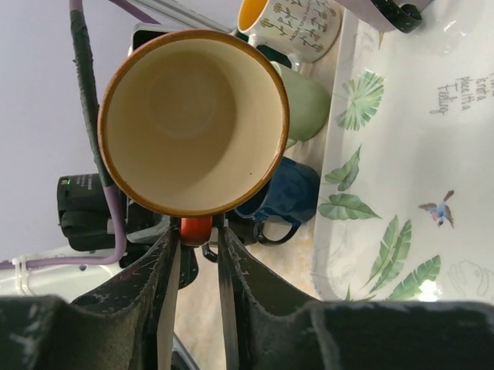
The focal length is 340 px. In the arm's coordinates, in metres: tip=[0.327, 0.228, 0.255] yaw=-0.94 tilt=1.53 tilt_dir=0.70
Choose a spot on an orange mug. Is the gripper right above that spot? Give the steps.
Orange mug: at (194, 112)
Where the gripper would land: (479, 306)
Gap right in the picture ≈ 0.034 m (measured parallel to the ground, though from here the point appears left of the landing spot)
Gap up in the picture ≈ 0.035 m
Picture right, in the arm's axes = (cos(yaw), sin(yaw)) = (cos(-0.94), sin(-0.94)) = (0.590, -0.808)
Picture up, in the arm's axes = (-sin(yaw), cos(yaw)) = (0.808, 0.590)
Move = gap right × picture right + gap up × picture up = 0.034 × (0.590, -0.808) + 0.035 × (0.808, 0.590) = (0.048, -0.007) m
Goal = tip + move = (0.327, 0.228) + (0.048, -0.007) = (0.375, 0.221) m
Distance to move = √(0.048² + (-0.007)²) = 0.049 m
Lined up (within 0.02 m)? 0.049 ≥ 0.02, so no
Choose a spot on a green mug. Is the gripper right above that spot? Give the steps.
Green mug: at (309, 96)
Where the gripper would land: (479, 306)
Gap right in the picture ≈ -0.061 m
Gap up in the picture ≈ 0.274 m
Picture right, in the arm's axes = (cos(yaw), sin(yaw)) = (cos(-0.94), sin(-0.94)) = (0.590, -0.808)
Picture up, in the arm's axes = (-sin(yaw), cos(yaw)) = (0.808, 0.590)
Move = gap right × picture right + gap up × picture up = -0.061 × (0.590, -0.808) + 0.274 × (0.808, 0.590) = (0.185, 0.211) m
Goal = tip + move = (0.327, 0.228) + (0.185, 0.211) = (0.512, 0.439) m
Distance to move = √(0.185² + 0.211²) = 0.281 m
Lined up (within 0.02 m)? 0.281 ≥ 0.02, so no
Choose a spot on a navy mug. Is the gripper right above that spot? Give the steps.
Navy mug: at (283, 203)
Where the gripper would land: (479, 306)
Gap right in the picture ≈ -0.129 m
Gap up in the picture ≈ 0.146 m
Picture right, in the arm's axes = (cos(yaw), sin(yaw)) = (cos(-0.94), sin(-0.94)) = (0.590, -0.808)
Picture up, in the arm's axes = (-sin(yaw), cos(yaw)) = (0.808, 0.590)
Move = gap right × picture right + gap up × picture up = -0.129 × (0.590, -0.808) + 0.146 × (0.808, 0.590) = (0.042, 0.190) m
Goal = tip + move = (0.327, 0.228) + (0.042, 0.190) = (0.369, 0.418) m
Distance to move = √(0.042² + 0.190²) = 0.195 m
Lined up (within 0.02 m)? 0.195 ≥ 0.02, so no
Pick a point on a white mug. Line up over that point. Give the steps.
White mug: at (292, 26)
Where the gripper would land: (479, 306)
Gap right in the picture ≈ -0.028 m
Gap up in the picture ≈ 0.357 m
Picture right, in the arm's axes = (cos(yaw), sin(yaw)) = (cos(-0.94), sin(-0.94)) = (0.590, -0.808)
Picture up, in the arm's axes = (-sin(yaw), cos(yaw)) = (0.808, 0.590)
Move = gap right × picture right + gap up × picture up = -0.028 × (0.590, -0.808) + 0.357 × (0.808, 0.590) = (0.272, 0.233) m
Goal = tip + move = (0.327, 0.228) + (0.272, 0.233) = (0.599, 0.461) m
Distance to move = √(0.272² + 0.233²) = 0.358 m
Lined up before the move (within 0.02 m)? 0.358 ≥ 0.02, so no
